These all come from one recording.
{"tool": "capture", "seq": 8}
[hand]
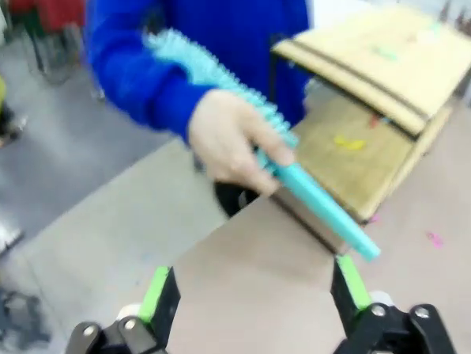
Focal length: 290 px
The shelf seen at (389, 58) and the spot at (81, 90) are 2764 mm apart.
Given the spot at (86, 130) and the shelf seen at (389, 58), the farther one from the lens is the spot at (86, 130).
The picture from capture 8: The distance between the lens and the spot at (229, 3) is 474 mm.
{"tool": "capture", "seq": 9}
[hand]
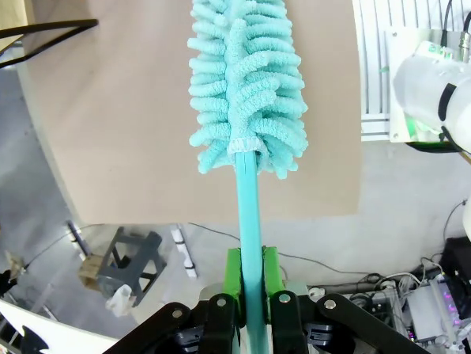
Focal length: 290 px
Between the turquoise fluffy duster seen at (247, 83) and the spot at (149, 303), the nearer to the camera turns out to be the turquoise fluffy duster seen at (247, 83).
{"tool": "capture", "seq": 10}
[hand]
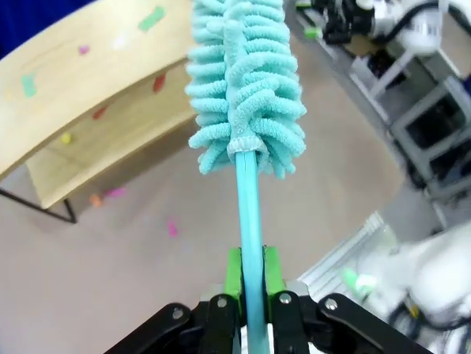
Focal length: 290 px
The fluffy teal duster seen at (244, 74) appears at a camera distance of 128 mm.
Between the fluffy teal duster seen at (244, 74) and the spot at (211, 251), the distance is 547 mm.
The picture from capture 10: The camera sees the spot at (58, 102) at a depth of 317 mm.
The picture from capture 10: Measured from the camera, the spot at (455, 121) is 1868 mm away.
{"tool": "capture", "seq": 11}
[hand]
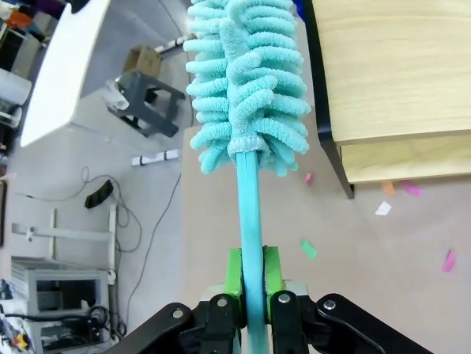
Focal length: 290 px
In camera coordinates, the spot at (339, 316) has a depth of 92 mm.
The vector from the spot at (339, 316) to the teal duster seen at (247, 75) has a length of 107 mm.
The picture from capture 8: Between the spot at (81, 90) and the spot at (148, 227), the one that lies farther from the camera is the spot at (81, 90).
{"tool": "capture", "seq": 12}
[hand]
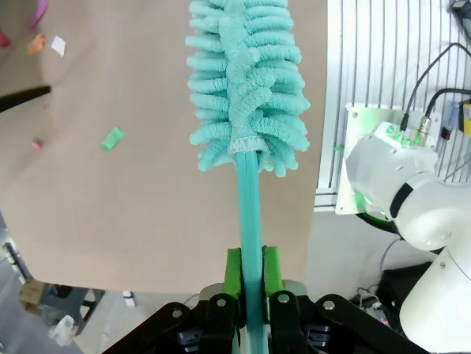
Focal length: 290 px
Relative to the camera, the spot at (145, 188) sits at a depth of 428 mm.
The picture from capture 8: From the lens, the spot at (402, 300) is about 446 mm away.
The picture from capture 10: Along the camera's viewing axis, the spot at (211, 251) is 627 mm out.
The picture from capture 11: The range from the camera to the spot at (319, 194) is 554 mm.
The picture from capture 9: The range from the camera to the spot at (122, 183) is 538 mm.
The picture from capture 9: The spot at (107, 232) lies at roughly 1960 mm from the camera.
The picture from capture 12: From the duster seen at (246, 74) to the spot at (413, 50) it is 536 mm.
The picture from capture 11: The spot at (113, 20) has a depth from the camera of 2792 mm.
